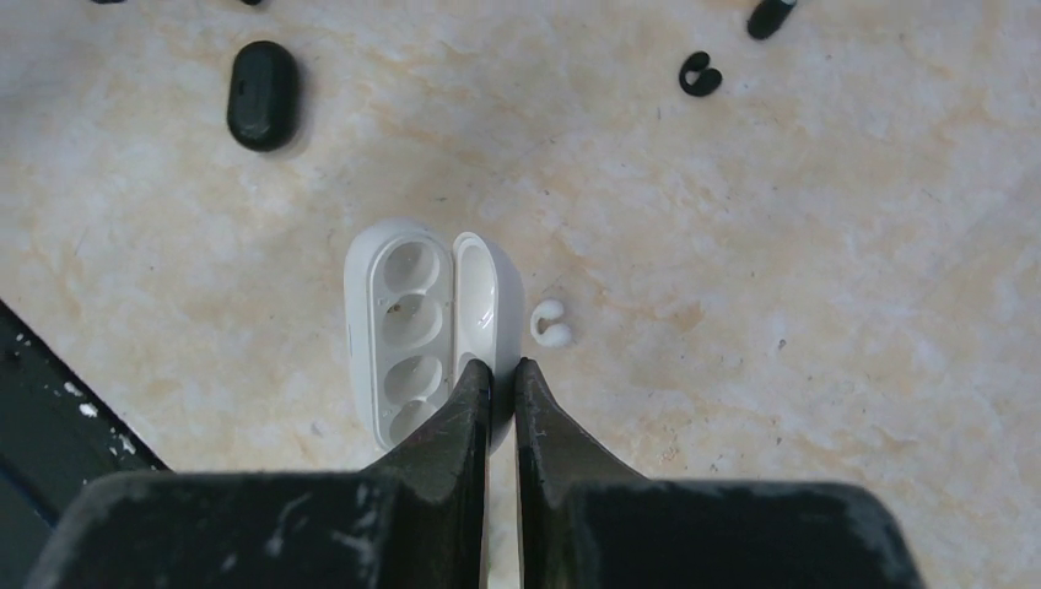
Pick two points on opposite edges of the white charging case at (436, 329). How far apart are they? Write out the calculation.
True span ≈ 4.5 cm
Edge pixels: (347, 336), (524, 324)
Span in pixels = √((524 − 347)² + (336 − 324)²) = 177 px
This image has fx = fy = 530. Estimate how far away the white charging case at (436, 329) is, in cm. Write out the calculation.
Depth = focal length × true span / span in pixels = 530 × 4.5 / 177 = 13.5 cm
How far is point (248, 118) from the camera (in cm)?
30.9
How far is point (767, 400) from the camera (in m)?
0.311
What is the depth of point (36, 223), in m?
0.331
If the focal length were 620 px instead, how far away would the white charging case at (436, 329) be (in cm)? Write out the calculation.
Depth = focal length × true span / span in pixels = 620 × 4.5 / 177 = 15.8 cm
